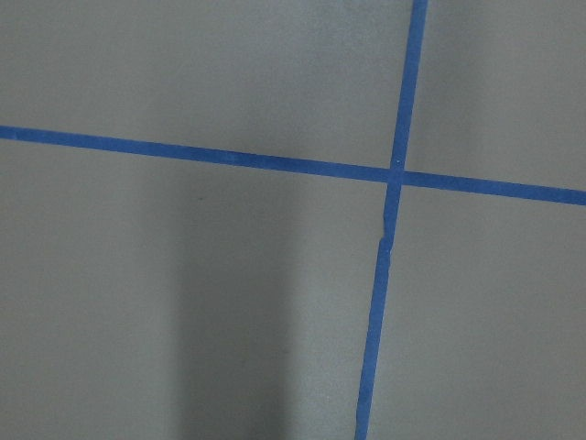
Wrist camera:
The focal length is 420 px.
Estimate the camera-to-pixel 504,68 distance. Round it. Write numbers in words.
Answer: twenty-nine centimetres
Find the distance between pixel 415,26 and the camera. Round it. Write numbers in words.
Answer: thirty centimetres
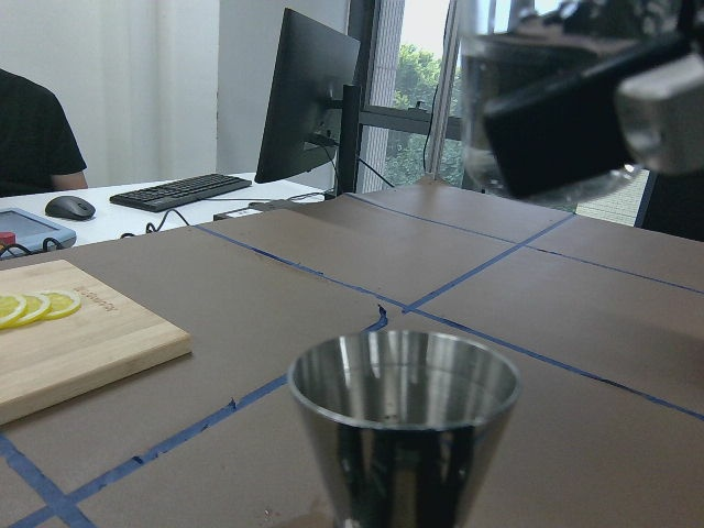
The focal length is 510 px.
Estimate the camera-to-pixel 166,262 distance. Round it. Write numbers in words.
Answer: sixty-five centimetres
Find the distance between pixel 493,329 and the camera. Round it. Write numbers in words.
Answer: fifty-seven centimetres
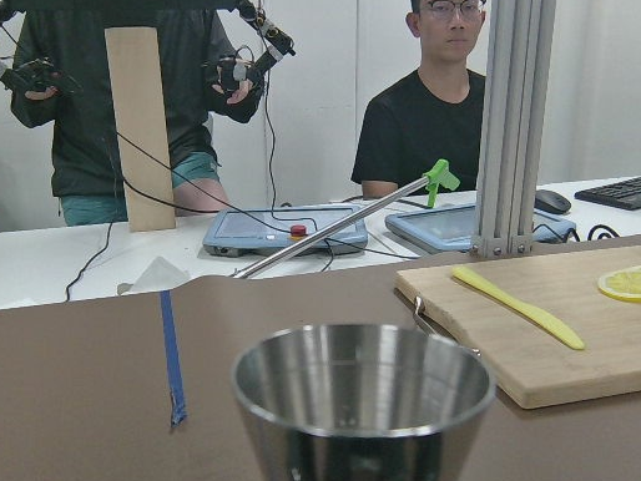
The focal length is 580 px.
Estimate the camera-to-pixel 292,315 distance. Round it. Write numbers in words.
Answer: fifty-five centimetres
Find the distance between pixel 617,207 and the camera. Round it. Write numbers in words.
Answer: one hundred thirty-two centimetres
